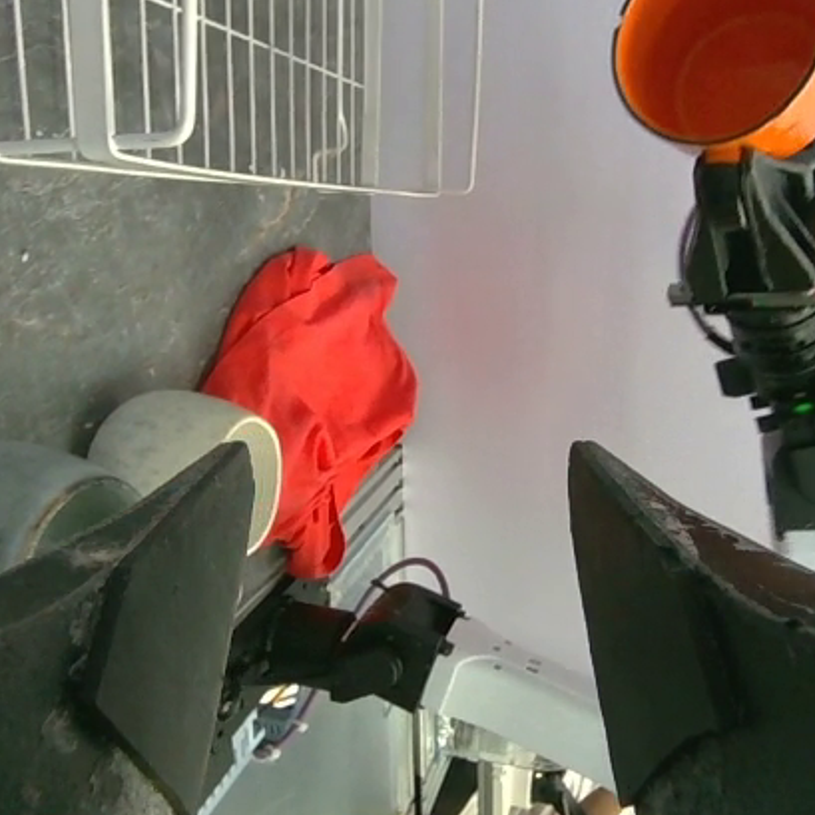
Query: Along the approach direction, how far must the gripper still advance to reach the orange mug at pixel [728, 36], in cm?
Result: Roughly 26.2 centimetres.
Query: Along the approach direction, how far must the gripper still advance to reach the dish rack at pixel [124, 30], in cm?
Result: Roughly 33.3 centimetres.
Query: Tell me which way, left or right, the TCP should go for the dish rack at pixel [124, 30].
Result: Left.
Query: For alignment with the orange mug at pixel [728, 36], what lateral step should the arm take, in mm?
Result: Right 150 millimetres.
